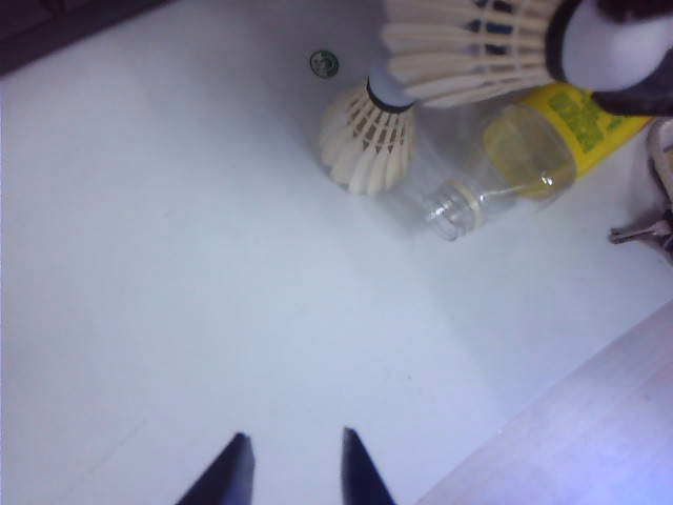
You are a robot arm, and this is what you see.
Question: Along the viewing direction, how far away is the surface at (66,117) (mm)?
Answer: 266 mm

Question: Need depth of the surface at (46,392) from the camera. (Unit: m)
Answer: 0.236 m

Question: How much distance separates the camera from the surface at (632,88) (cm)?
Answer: 13.3 cm

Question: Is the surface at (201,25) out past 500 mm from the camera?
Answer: no

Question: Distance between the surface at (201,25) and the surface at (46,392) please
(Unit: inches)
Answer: 8.8 in

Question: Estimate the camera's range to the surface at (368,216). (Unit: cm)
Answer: 28.4 cm

